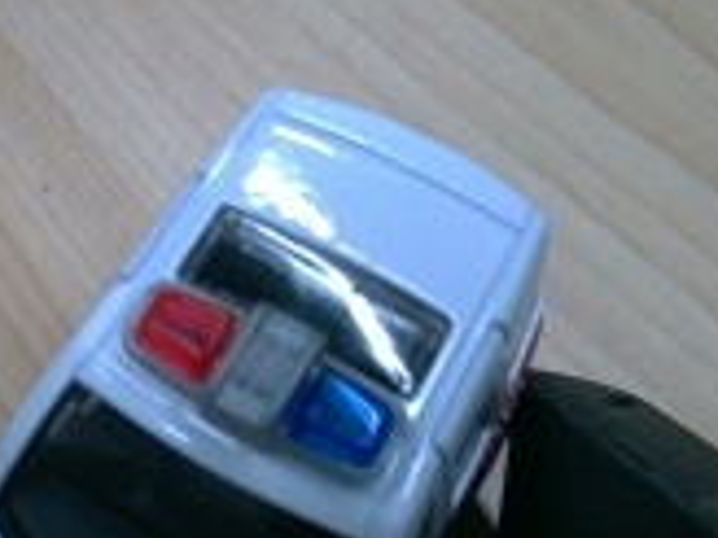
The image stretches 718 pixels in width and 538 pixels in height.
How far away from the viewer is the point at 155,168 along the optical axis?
126 millimetres

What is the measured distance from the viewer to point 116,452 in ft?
0.231

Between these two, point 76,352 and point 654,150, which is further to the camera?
point 654,150

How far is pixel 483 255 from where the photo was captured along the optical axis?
0.285 feet

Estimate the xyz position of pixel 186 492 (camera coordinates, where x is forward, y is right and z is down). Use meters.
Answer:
(0.070, -0.013, 0.017)

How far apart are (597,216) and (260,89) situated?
1.87 inches

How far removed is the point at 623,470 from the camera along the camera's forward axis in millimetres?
77

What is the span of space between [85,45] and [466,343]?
77 millimetres

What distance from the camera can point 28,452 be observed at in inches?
2.80

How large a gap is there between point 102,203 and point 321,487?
62 millimetres

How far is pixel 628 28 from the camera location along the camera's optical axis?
0.499 ft

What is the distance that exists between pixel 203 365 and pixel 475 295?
0.027 meters

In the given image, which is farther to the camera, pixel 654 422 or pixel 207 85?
pixel 207 85

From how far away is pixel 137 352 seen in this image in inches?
2.80

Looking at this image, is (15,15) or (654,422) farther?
(15,15)

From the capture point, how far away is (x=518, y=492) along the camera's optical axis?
9.1 cm

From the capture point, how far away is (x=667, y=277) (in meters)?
0.132

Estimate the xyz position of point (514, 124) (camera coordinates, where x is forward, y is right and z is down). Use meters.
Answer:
(0.140, 0.020, -0.019)

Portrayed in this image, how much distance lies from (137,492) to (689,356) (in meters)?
0.080

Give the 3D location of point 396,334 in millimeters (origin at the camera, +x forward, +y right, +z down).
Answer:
(86, 3, 6)

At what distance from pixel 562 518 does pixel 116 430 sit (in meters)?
0.039
